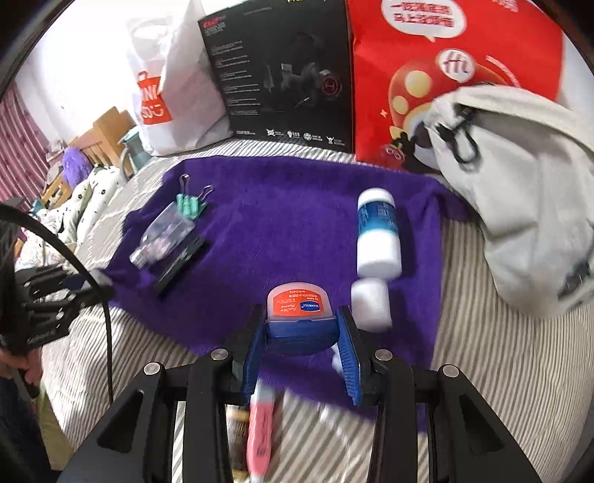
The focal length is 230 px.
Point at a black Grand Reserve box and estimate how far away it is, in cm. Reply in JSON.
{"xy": [279, 56], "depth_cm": 20.0}
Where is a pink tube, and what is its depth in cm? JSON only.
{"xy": [263, 399], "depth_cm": 13.9}
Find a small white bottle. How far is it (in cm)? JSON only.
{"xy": [378, 242], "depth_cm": 16.5}
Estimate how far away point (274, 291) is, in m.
0.12
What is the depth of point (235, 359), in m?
0.08
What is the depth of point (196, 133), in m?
0.32
